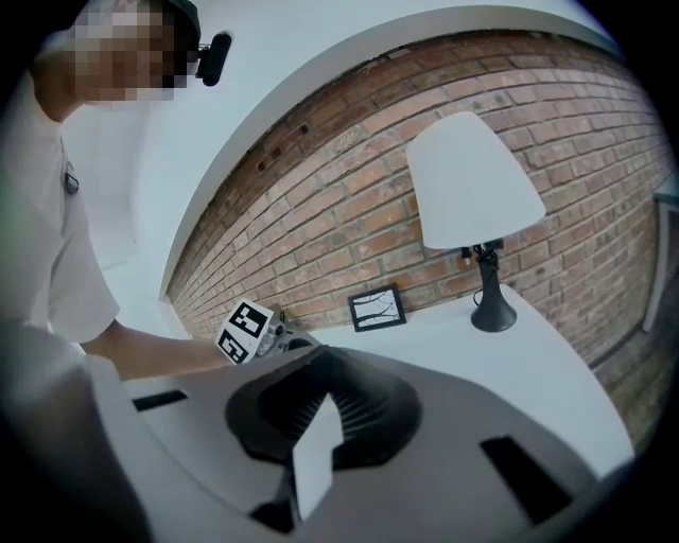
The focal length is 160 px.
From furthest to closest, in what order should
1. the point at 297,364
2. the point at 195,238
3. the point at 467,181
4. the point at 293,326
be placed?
1. the point at 195,238
2. the point at 293,326
3. the point at 467,181
4. the point at 297,364

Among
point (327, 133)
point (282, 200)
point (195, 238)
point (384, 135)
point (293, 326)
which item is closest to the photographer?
point (384, 135)

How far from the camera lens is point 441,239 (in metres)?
0.20

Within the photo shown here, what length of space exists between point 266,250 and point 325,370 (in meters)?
0.55

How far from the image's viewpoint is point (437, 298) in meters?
0.39

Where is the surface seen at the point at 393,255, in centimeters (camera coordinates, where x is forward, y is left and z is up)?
(40.7, -14.8, 4.0)

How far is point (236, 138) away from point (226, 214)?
349mm

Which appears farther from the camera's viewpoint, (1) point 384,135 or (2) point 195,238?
(2) point 195,238

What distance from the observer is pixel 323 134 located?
367 millimetres

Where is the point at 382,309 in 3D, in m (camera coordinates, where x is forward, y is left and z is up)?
(0.427, -0.126, -0.107)

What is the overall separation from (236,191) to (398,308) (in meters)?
0.71

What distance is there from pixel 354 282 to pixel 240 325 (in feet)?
1.08

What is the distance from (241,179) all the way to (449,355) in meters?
0.81

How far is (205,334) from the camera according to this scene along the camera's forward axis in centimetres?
119.7

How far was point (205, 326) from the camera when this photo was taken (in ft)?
3.65

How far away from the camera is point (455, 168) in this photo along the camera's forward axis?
0.15 metres

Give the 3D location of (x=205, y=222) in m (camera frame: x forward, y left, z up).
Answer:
(0.675, 0.679, 0.250)

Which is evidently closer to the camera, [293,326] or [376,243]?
[376,243]

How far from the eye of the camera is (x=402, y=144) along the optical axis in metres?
0.31

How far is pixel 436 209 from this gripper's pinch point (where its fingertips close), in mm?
227

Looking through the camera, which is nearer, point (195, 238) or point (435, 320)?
point (435, 320)

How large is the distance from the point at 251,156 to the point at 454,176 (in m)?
0.62

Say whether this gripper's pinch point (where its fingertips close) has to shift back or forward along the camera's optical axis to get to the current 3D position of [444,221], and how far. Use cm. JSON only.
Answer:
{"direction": "forward", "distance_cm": 8.6}

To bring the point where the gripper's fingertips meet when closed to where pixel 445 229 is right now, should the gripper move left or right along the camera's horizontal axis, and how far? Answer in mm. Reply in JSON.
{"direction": "right", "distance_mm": 157}

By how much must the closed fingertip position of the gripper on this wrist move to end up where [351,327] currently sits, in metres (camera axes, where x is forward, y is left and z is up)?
(0.398, -0.055, -0.132)

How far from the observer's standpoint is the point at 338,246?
17.99 inches

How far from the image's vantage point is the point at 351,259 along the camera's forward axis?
0.46 m
